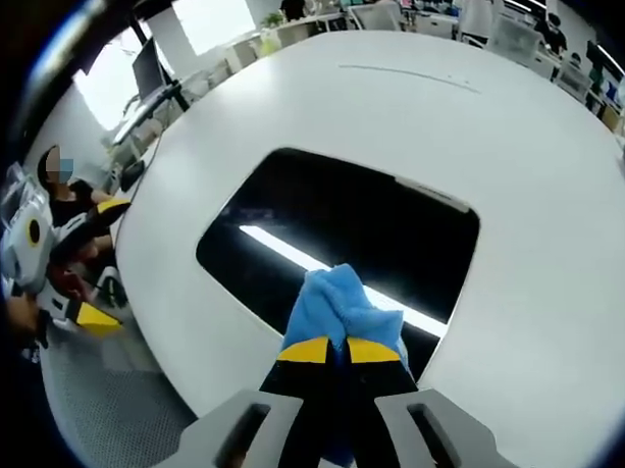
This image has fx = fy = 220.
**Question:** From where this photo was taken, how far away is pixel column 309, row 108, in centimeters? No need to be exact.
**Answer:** 29cm

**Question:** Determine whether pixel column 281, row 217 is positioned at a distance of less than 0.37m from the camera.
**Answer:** yes

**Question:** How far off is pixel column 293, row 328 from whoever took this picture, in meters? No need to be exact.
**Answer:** 0.13m

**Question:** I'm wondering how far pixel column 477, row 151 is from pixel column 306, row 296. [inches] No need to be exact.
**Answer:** 9in

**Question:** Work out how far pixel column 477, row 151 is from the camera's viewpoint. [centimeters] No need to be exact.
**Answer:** 18cm

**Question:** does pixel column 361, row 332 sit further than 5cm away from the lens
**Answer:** yes

